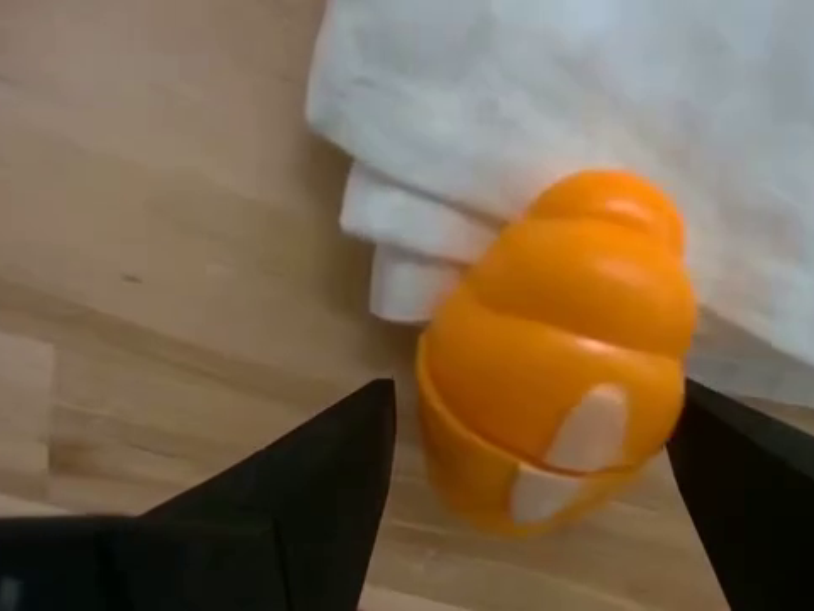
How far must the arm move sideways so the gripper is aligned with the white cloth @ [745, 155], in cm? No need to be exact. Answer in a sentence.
Compared with the fingertips, the white cloth @ [745, 155] sits off to the side by 3 cm to the right.
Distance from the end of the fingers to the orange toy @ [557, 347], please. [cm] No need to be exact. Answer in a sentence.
From the end effector fingertips to the orange toy @ [557, 347] it is 3 cm.
